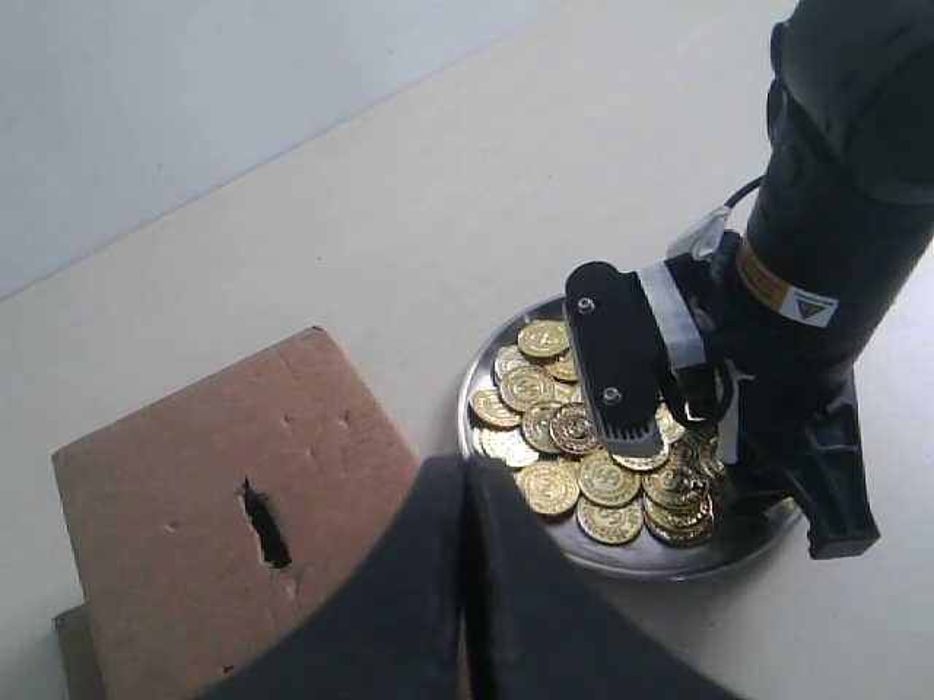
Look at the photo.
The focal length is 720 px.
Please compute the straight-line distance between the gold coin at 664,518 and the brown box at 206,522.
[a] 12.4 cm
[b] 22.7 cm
[b] 22.7 cm
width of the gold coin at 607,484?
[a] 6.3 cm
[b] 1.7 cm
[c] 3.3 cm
[c] 3.3 cm
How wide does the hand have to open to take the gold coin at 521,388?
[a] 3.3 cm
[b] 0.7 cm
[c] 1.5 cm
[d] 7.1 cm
[a] 3.3 cm
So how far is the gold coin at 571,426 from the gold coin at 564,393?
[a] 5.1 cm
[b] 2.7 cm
[b] 2.7 cm
